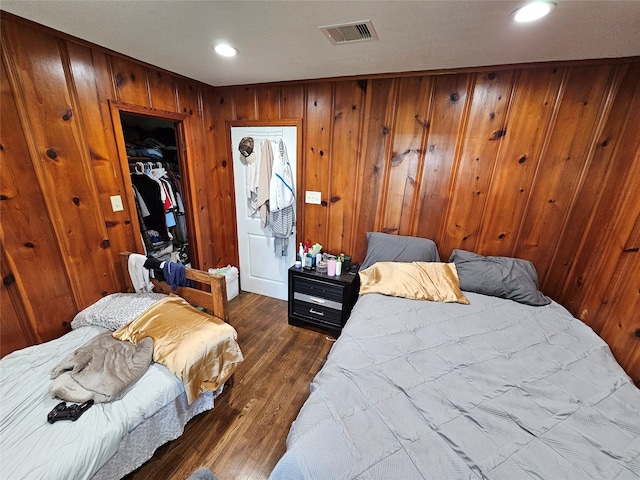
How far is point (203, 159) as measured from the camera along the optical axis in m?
2.67

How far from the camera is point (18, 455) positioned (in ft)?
3.18

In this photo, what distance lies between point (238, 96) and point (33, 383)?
2.64 meters

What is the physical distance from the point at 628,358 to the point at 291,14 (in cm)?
263

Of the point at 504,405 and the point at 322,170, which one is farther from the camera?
the point at 322,170

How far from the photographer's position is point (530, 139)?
193cm

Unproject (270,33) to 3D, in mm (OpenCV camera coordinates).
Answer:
(-285, -1191, 1444)

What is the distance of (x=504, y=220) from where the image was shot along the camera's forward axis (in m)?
2.11

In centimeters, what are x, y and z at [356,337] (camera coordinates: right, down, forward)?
(21, 56, 143)

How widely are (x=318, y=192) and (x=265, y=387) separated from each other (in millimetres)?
1784

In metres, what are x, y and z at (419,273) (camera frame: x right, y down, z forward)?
(0.79, 0.27, 2.00)

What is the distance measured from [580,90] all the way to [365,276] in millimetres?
2020

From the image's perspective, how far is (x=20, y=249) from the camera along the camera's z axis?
1.48 m

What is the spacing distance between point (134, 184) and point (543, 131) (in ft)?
12.2

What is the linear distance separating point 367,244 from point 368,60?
1.51 m

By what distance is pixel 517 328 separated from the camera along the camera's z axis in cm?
156

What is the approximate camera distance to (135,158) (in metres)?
2.67

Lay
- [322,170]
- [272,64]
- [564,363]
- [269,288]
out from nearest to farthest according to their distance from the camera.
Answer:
[564,363], [272,64], [322,170], [269,288]

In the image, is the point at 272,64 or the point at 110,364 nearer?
the point at 110,364

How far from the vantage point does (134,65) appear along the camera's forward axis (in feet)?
6.35

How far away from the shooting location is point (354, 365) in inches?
48.1

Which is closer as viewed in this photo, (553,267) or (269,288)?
(553,267)

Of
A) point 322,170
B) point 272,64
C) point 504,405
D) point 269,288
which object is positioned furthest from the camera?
point 269,288
